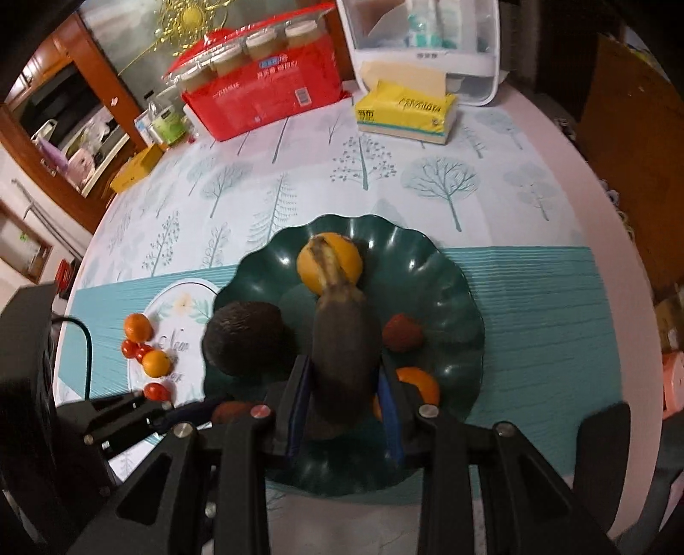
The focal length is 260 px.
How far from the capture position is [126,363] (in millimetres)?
266

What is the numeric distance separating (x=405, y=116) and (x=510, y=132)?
0.18 m

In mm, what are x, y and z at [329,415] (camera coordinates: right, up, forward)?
(-6, -56, 112)

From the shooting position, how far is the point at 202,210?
0.35 metres

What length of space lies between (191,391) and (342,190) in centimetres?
28.6

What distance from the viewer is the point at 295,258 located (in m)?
0.25

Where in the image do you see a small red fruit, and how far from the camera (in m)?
(401, 332), 0.181 m

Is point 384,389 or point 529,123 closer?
point 384,389

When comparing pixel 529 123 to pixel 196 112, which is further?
pixel 196 112

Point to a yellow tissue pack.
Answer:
(403,110)

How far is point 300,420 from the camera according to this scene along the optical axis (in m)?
0.08

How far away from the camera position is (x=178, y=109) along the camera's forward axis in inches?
17.65

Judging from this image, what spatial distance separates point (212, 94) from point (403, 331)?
0.50m

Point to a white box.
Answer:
(427, 43)

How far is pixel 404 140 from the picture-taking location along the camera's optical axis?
31.6 cm

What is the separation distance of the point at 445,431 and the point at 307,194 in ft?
0.98

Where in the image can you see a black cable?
(88,362)

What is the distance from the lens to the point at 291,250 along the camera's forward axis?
25.0 centimetres

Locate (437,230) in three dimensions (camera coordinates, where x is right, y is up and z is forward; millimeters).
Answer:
(95, 64, 245)

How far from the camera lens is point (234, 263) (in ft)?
0.94

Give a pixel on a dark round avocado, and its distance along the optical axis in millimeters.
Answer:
(243, 337), 189 millimeters

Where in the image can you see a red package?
[265, 94]

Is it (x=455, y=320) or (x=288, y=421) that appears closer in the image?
(x=288, y=421)
